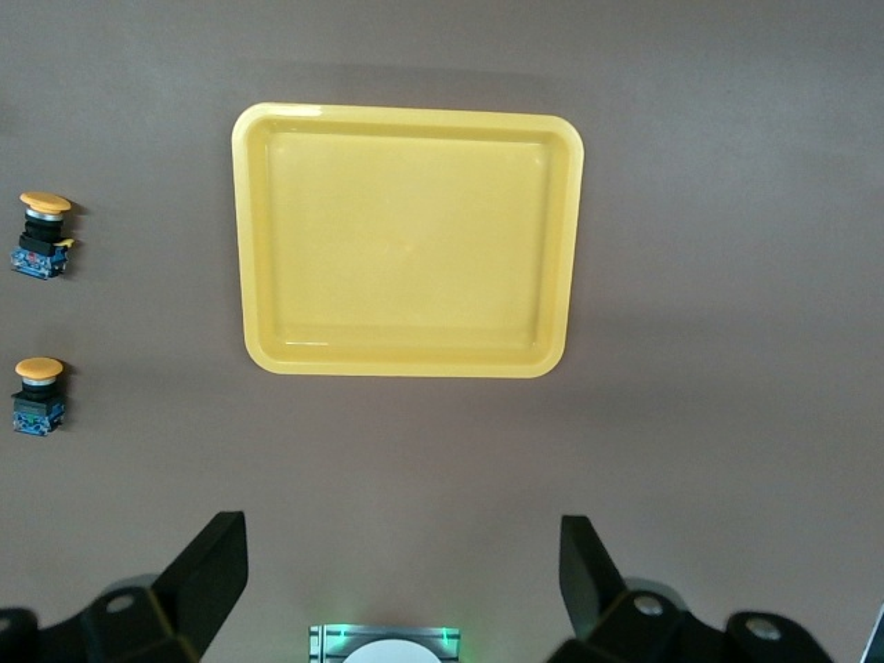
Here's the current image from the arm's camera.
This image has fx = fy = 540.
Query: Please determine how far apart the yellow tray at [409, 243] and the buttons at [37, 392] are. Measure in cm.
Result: I get 41.8 centimetres.
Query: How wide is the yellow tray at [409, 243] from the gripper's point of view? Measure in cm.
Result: Approximately 33.2 centimetres.
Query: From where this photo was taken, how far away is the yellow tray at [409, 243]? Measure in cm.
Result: It's about 55.4 centimetres away.
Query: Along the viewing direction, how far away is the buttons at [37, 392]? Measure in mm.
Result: About 552 millimetres from the camera.
